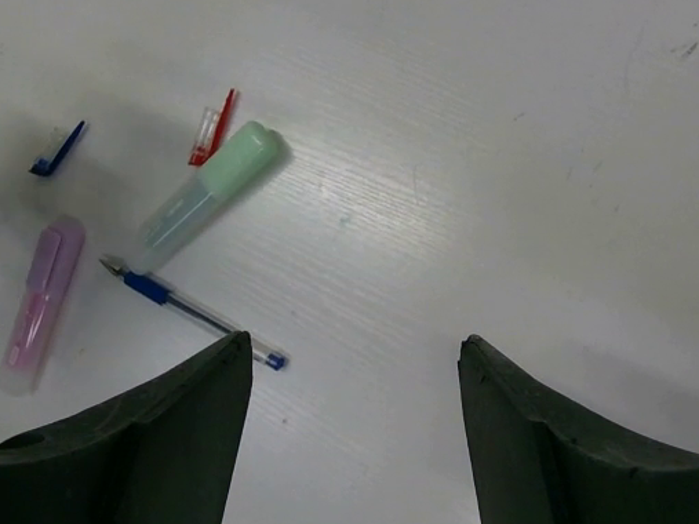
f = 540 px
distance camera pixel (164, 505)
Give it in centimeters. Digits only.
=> 9.0
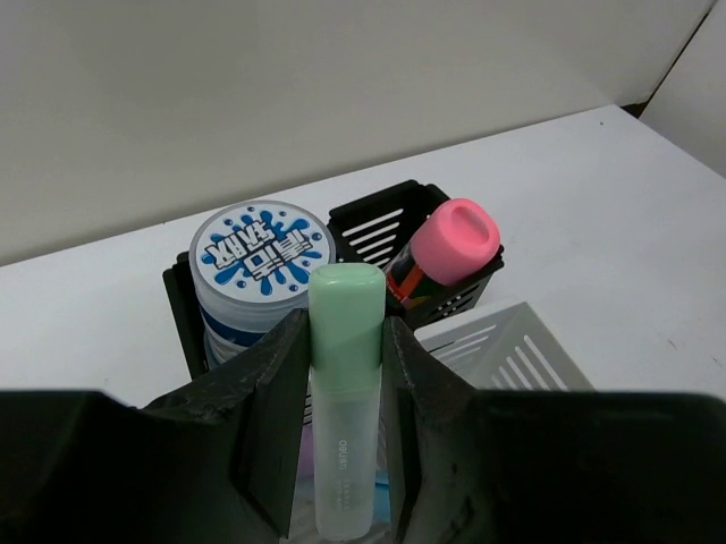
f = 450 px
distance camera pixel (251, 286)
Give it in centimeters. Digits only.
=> 18.3
